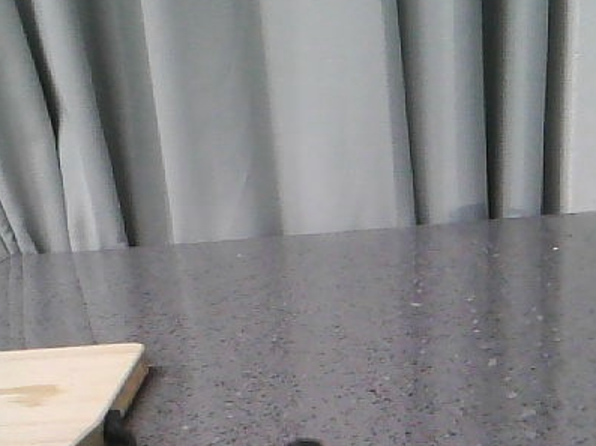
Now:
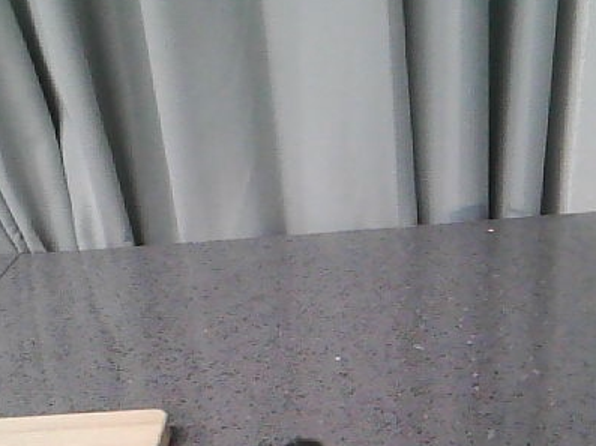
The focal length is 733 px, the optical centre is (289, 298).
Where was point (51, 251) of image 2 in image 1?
[43, 252]
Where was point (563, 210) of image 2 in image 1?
[565, 210]
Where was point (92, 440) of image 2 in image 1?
[62, 367]
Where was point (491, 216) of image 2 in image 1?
[491, 217]
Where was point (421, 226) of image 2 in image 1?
[420, 225]
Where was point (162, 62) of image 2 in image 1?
[161, 57]
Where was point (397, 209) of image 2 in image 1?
[395, 210]
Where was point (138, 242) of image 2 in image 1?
[132, 243]
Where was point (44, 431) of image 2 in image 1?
[12, 362]
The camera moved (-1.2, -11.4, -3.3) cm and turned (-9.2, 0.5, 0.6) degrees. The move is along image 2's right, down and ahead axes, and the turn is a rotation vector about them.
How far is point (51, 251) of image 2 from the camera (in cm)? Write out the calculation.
Match in image 1: (43, 252)
Lens distortion: small
With the camera's turn undone = (43, 252) rotated by (9.2, -0.5, -0.6) degrees = (29, 134)
Shift in y = 134 - 251 = -117 px
Pixels from centre = 134 - 298 = -164 px
Depth = (focal length · move down - pixels from centre · move ahead) / shift = (733 · (-11.4) - (-164) · (-3.3)) / (-117) = (-8356.2 - 541.2) / (-117) = -8897.4 / (-117) = 76.0 cm
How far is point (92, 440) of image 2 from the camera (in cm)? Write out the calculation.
Match in image 1: (62, 367)
Lens distortion: small
With the camera's turn undone = (62, 367) rotated by (9.2, -0.5, -0.6) degrees = (56, 251)
Shift in y = 251 - 440 = -189 px
Pixels from centre = 251 - 298 = -47 px
Depth = (focal length · move down - pixels from centre · move ahead) / shift = (733 · (-11.4) - (-47) · (-3.3)) / (-189) = (-8356.2 - 155.1) / (-189) = -8511.3 / (-189) = 45.0 cm
